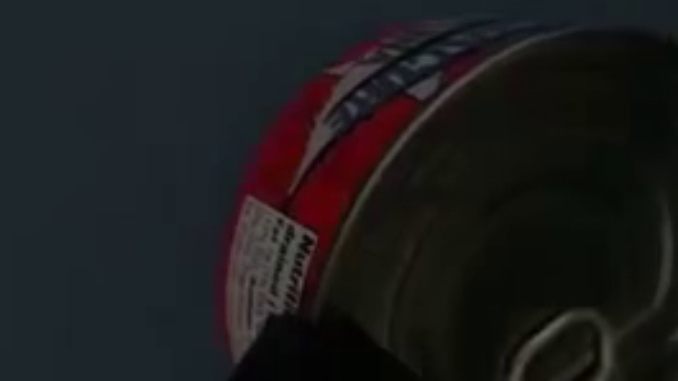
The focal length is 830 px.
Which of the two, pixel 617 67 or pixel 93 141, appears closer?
pixel 617 67

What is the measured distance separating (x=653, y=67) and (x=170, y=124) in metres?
0.10

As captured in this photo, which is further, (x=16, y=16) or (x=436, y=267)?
(x=16, y=16)

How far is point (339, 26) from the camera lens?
181 millimetres

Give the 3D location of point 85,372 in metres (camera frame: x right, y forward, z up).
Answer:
(-0.062, 0.195, -0.044)

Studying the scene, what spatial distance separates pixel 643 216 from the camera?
0.415 ft

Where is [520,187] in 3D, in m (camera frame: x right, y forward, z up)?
(0.024, 0.118, 0.000)

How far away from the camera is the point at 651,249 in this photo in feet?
0.42

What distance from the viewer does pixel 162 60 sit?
0.610 ft

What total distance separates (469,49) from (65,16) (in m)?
0.11

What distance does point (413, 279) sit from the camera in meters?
0.11

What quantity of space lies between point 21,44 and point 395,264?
122mm

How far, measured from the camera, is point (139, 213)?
0.19 meters

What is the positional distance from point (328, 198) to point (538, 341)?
0.125 feet

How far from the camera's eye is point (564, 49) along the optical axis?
0.12 m

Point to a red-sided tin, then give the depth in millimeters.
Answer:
(500, 246), 119 millimeters

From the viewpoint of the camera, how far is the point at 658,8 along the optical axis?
174mm
